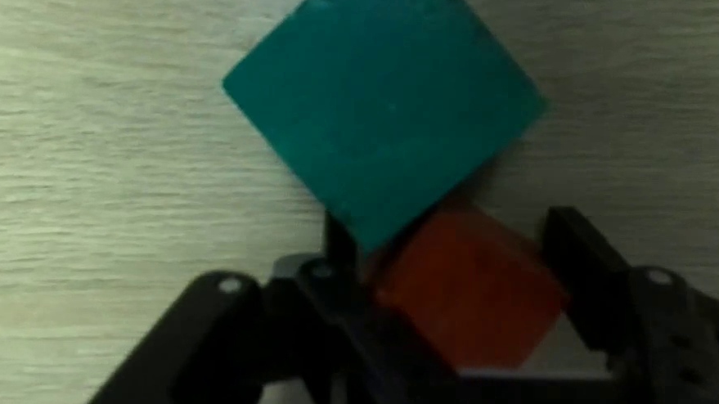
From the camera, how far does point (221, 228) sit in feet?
0.602

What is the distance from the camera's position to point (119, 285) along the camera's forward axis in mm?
189

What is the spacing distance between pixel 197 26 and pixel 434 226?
9.0cm

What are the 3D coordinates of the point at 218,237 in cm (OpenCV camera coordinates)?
(-4.4, 1.1, 18.4)

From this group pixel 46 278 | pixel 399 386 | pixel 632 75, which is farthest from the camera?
pixel 46 278

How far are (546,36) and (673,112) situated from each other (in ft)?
0.135

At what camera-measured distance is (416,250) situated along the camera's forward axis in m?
0.144

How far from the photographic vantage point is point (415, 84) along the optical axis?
0.119 m

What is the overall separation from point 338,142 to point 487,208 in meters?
0.072

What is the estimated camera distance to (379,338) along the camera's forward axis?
95mm

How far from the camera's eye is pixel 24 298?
19.1 cm

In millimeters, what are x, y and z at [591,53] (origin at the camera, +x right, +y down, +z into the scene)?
(64, -41, 168)

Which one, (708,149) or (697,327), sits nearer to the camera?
(697,327)

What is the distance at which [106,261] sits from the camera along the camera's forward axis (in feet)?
0.614

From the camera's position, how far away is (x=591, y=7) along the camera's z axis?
0.544 feet

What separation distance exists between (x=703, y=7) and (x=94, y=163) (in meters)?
0.179

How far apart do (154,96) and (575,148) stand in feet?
0.407

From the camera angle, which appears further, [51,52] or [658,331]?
[51,52]

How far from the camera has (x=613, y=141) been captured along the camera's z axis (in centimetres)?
17.3

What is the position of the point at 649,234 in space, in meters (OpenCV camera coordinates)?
(0.083, 0.009, 0.178)

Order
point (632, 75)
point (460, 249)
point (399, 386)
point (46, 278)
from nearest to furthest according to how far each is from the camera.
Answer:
1. point (399, 386)
2. point (460, 249)
3. point (632, 75)
4. point (46, 278)

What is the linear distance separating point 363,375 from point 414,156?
0.048 meters

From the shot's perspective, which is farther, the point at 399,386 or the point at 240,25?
the point at 240,25
